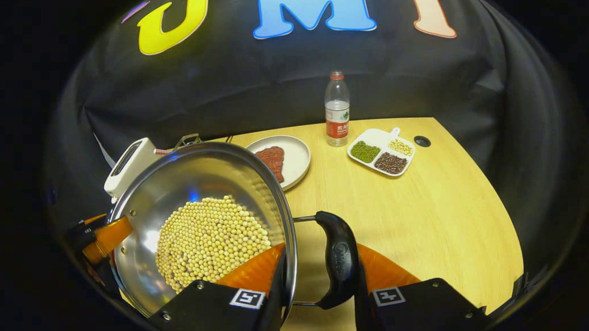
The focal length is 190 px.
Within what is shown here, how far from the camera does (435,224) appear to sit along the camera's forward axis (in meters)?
0.262

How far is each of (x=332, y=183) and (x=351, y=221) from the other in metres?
0.116

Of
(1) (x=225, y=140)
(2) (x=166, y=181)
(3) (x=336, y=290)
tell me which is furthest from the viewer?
(1) (x=225, y=140)

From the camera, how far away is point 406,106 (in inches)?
20.49

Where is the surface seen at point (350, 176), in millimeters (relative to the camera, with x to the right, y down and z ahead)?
(132, 30, 412)

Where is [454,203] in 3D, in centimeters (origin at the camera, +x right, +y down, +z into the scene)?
(35.0, 9.4, 28.0)

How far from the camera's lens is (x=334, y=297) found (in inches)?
3.16

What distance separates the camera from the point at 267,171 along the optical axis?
0.516 feet

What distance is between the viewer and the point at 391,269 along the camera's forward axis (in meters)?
0.079

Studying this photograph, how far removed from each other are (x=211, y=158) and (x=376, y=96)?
1.763 ft

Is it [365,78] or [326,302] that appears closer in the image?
[326,302]

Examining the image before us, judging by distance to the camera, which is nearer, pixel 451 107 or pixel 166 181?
pixel 166 181

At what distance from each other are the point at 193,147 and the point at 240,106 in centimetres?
41.4

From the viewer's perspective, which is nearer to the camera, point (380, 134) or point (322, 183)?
point (322, 183)

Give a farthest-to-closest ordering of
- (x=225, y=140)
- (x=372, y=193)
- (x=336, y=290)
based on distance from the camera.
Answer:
(x=225, y=140)
(x=372, y=193)
(x=336, y=290)

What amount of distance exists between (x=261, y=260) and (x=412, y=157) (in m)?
0.461

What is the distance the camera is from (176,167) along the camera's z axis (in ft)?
0.708

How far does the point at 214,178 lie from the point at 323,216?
161 millimetres

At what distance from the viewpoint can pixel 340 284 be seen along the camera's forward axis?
0.083 metres

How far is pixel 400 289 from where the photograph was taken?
0.176ft

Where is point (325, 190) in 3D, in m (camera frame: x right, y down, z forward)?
(0.068, 0.064, 0.400)

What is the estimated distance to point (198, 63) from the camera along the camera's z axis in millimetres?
429

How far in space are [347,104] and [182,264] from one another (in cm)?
47.7
